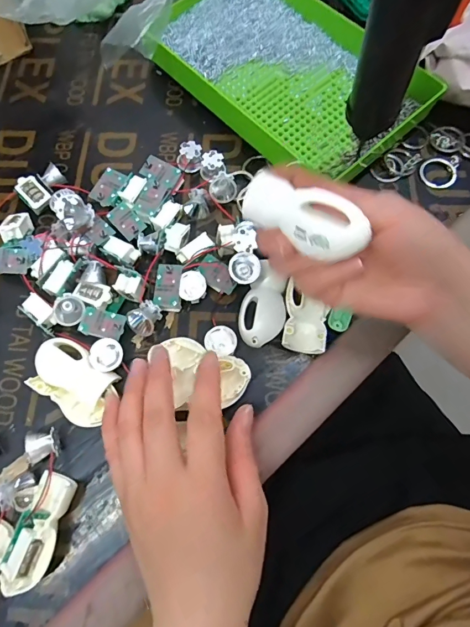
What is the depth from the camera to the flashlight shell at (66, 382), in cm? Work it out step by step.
Opposite edges: (36, 353), (103, 410)
True size parallel to the image plane ~ 6.4 cm
Size in the image = sqrt((103 - 36)**2 + (410 - 353)**2) = 88 px
Focal length ~ 400 px
Depth = focal length * true size / size in the image = 400 * 6.4 / 88 = 29.1 cm
